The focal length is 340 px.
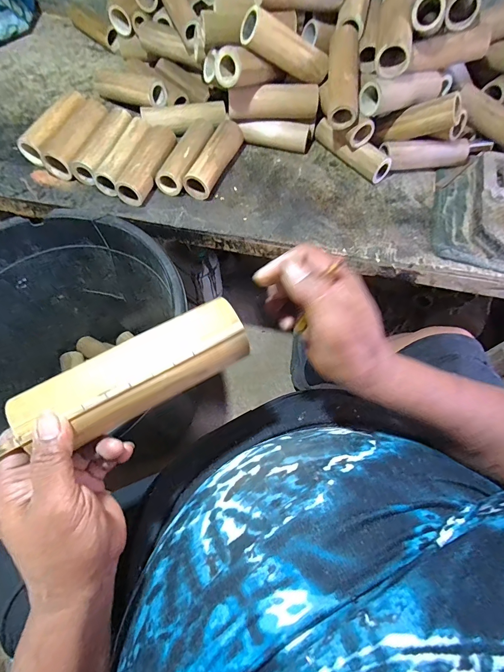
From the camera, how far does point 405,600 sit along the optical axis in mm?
193

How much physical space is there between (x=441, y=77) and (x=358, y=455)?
0.788 meters

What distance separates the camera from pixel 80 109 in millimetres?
719

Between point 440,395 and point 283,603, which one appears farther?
point 440,395

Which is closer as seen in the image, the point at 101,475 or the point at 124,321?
the point at 101,475

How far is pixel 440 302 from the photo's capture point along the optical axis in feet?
3.031

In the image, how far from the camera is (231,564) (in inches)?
9.17

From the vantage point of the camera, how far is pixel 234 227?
2.140 feet

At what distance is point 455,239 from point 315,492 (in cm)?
58.6

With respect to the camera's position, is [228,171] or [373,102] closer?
[373,102]

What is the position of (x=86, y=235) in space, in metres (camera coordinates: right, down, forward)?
(-0.337, -0.202, 0.692)

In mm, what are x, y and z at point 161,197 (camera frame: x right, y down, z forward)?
(-182, -277, 691)

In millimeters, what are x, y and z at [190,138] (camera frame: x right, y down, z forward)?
(-122, -390, 685)

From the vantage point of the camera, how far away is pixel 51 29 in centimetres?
97.0

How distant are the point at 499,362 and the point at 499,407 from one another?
0.681 metres

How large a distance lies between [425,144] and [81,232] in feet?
2.388

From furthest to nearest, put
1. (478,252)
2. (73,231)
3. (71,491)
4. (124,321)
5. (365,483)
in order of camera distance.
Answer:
(124,321), (73,231), (478,252), (365,483), (71,491)

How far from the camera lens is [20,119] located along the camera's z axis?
795 mm

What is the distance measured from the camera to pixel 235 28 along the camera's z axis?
639mm

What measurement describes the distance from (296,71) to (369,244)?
0.364m

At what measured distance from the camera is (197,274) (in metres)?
1.022

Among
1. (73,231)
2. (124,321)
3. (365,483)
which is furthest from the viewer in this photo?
(124,321)

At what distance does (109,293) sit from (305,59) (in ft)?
2.147
